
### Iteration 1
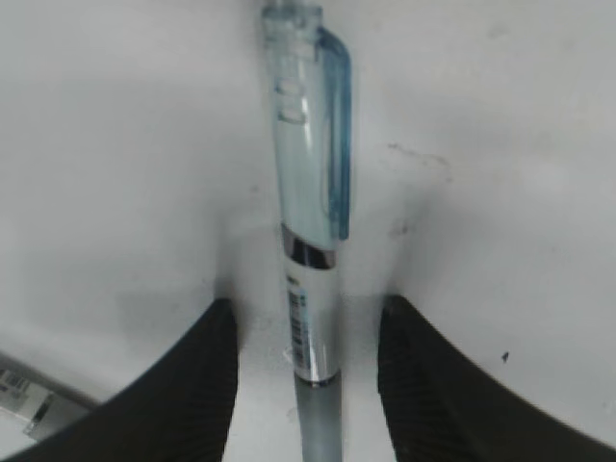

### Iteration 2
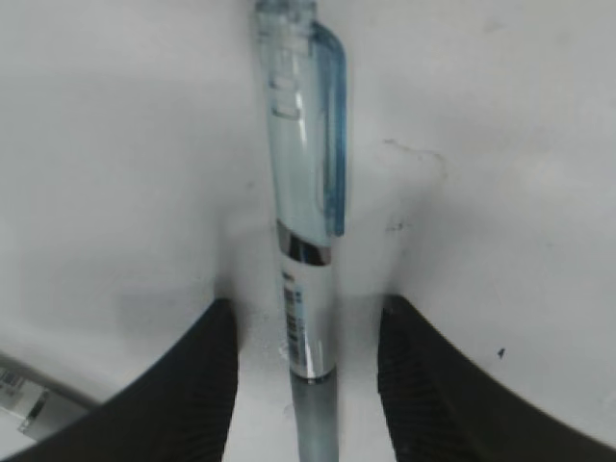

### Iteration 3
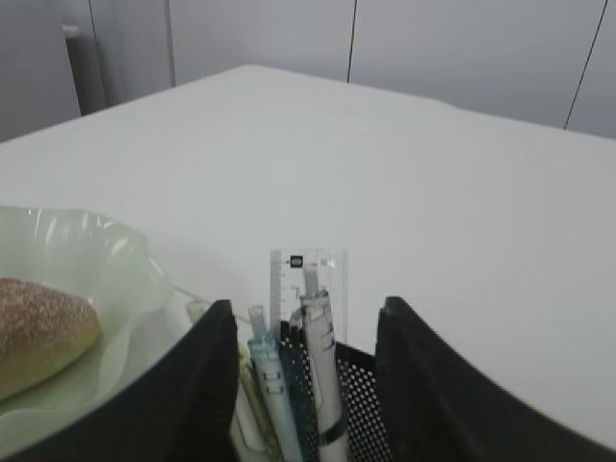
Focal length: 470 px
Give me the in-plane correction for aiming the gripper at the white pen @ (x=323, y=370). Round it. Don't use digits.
One centimetre right / four centimetres down.
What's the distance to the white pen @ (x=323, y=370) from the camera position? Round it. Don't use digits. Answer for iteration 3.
Sixteen centimetres.
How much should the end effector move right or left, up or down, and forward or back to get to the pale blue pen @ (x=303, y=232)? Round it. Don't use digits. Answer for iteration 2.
Zero centimetres left / three centimetres up / one centimetre back.
